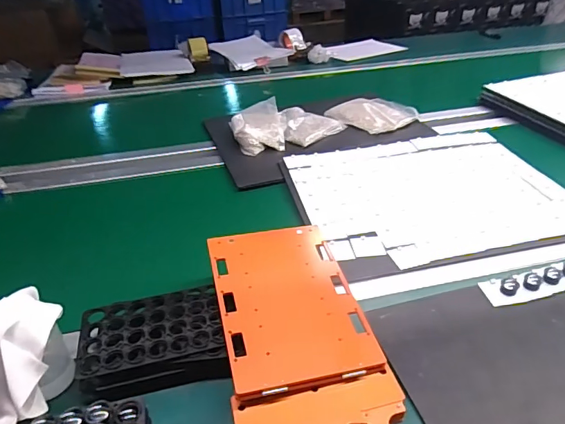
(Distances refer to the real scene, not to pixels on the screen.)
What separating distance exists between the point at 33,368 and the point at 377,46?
1.571 meters

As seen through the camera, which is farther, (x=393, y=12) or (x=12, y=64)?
(x=393, y=12)

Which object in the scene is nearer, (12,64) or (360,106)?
(360,106)

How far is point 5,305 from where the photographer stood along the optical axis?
445mm

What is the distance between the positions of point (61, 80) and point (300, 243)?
1.112 meters

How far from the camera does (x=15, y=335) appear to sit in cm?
42.6

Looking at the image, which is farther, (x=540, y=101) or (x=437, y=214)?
(x=540, y=101)

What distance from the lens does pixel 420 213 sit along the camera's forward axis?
73.9cm

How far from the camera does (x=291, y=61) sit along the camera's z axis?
1.510 metres

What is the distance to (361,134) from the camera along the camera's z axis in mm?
993

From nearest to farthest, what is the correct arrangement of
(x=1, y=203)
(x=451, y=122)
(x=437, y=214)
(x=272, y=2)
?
1. (x=437, y=214)
2. (x=1, y=203)
3. (x=451, y=122)
4. (x=272, y=2)

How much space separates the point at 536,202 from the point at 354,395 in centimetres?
52.3

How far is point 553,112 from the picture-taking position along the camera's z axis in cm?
97.4

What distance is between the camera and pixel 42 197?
0.857 meters

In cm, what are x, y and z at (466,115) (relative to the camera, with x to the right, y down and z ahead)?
(48.1, -25.3, 114.3)

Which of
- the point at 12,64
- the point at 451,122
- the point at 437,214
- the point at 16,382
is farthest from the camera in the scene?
the point at 12,64

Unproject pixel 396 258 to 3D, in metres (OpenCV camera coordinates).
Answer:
(0.171, 0.070, 0.654)

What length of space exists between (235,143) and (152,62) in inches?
26.10

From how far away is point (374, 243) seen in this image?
0.679 metres

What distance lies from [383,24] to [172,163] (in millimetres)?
2165

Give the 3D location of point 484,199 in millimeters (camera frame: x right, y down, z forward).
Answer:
(355, -23, 769)

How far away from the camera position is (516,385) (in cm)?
49.0

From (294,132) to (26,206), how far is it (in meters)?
0.564
